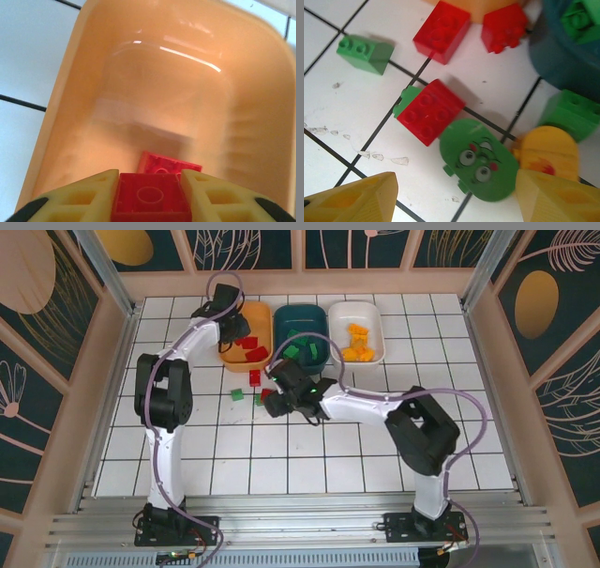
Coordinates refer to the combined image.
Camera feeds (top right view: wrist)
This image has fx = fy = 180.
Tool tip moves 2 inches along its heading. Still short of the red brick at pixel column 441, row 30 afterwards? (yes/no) Yes
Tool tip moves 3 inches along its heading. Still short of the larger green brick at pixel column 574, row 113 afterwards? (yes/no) No
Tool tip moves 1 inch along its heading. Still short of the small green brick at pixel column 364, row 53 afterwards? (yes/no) Yes
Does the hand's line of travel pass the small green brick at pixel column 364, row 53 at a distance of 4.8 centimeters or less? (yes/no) No
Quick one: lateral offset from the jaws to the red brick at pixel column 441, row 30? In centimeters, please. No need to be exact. I'd say 1 centimeter left.
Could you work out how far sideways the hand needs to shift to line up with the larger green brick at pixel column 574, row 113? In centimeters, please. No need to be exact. Looks like 9 centimeters right.
